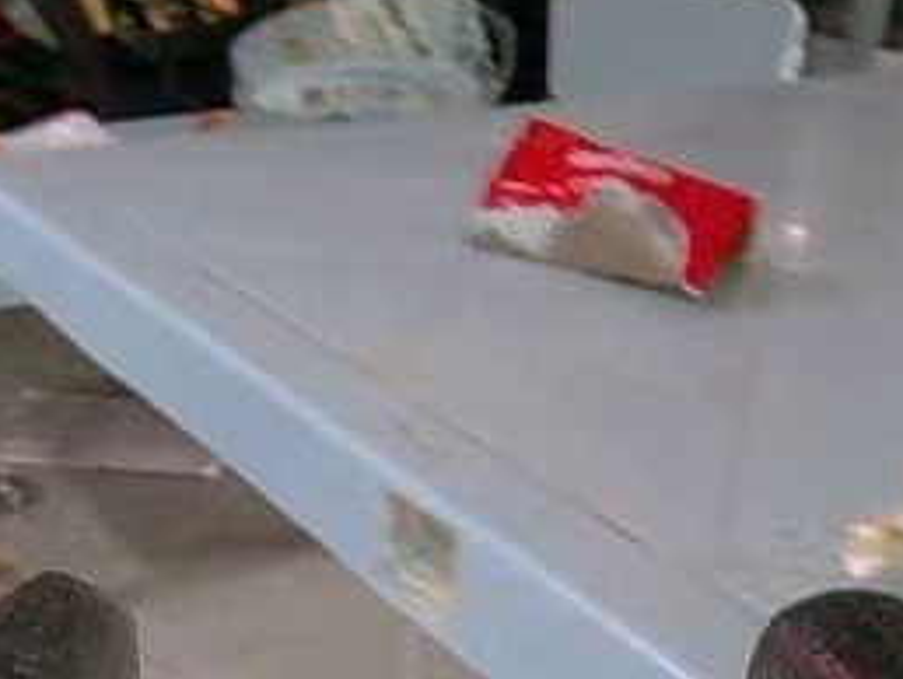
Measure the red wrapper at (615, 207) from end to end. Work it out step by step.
True size ≈ 10.4 cm
Endpoints: (493, 178), (751, 241)
Size in pixels = sqrt((751 - 493)^2 + (241 - 178)^2) = 266 px
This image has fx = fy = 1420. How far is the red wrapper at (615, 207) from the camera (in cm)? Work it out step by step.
Depth = focal length * true size / size in pixels = 1420 * 10.4 / 266 = 55.5 cm
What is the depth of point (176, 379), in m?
0.494
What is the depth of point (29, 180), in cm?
64.5
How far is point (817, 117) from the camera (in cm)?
83.1
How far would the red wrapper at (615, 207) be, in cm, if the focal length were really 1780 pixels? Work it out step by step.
Depth = focal length * true size / size in pixels = 1780 * 10.4 / 266 = 69.6 cm
